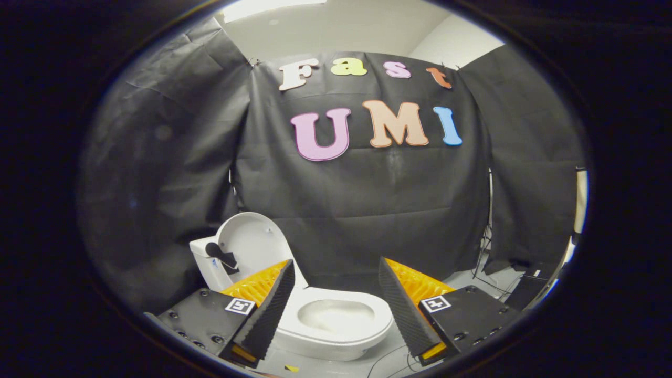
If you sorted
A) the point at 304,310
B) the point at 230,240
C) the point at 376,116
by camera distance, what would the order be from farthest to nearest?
the point at 376,116, the point at 304,310, the point at 230,240

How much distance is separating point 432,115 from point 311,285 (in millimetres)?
1305

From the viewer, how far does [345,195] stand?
2.617 ft

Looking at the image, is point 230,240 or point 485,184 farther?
point 485,184

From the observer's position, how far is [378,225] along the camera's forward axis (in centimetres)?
79.5

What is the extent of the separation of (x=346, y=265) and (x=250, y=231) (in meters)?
0.52

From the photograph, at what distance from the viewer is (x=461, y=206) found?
803 mm

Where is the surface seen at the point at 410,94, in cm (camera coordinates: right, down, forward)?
(41.6, -69.1, 78.6)

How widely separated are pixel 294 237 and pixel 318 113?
739 mm

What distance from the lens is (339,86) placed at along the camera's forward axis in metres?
0.78

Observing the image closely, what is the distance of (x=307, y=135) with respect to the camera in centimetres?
80.1

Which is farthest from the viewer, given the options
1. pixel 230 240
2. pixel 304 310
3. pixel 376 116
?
pixel 376 116

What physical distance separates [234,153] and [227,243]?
0.62 metres

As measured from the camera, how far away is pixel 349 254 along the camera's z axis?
0.81 m

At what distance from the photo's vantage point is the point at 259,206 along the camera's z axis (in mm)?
813

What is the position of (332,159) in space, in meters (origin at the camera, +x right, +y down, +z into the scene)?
(-0.040, -0.196, 0.799)

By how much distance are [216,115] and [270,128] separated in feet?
1.08

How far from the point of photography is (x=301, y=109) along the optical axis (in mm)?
797

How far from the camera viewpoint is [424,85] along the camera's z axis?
0.79 m

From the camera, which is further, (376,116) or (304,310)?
(376,116)

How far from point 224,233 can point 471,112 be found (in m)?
1.52

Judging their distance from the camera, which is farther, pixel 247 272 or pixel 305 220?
pixel 305 220

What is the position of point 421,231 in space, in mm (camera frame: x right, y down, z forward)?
(416, 211, 796)
